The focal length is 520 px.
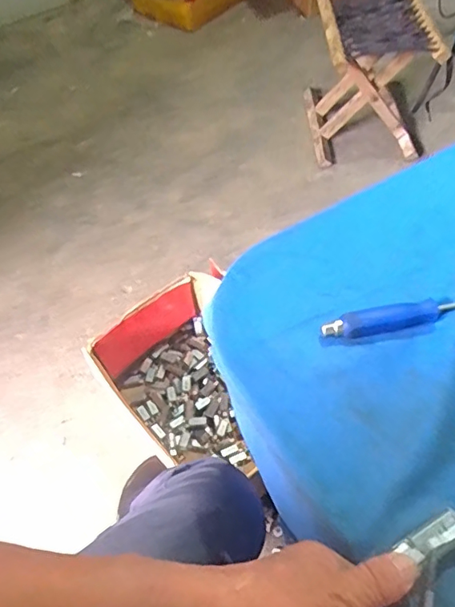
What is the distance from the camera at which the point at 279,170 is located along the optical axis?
4.738 feet

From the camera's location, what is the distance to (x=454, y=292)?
1.424 feet

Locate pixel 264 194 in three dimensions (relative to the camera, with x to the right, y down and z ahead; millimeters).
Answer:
(100, -293, 1400)

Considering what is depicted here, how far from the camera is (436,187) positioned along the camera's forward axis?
49.6 centimetres

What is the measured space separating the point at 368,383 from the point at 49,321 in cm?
96.4

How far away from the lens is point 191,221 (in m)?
1.357

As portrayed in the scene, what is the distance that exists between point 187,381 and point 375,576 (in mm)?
797

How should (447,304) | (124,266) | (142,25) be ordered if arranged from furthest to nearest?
1. (142,25)
2. (124,266)
3. (447,304)

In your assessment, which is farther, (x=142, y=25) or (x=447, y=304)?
(x=142, y=25)

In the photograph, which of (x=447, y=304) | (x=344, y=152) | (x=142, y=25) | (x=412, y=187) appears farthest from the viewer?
(x=142, y=25)

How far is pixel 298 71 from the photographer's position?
1691 millimetres

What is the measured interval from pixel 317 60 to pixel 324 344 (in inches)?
60.39

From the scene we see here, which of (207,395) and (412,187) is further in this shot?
(207,395)

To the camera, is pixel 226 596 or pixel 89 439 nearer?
pixel 226 596

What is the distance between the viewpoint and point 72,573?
0.875 feet

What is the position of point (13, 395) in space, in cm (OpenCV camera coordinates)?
(-46.3, 19.8, 110.3)

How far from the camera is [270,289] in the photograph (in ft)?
1.430

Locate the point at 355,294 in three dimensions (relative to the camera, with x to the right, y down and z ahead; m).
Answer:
(0.106, -0.008, 0.434)

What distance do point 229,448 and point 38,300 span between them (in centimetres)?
58.6

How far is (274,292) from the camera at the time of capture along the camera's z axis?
0.435 metres

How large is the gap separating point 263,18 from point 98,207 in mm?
1064

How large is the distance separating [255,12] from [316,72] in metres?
0.550

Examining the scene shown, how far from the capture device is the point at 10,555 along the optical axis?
0.275 meters
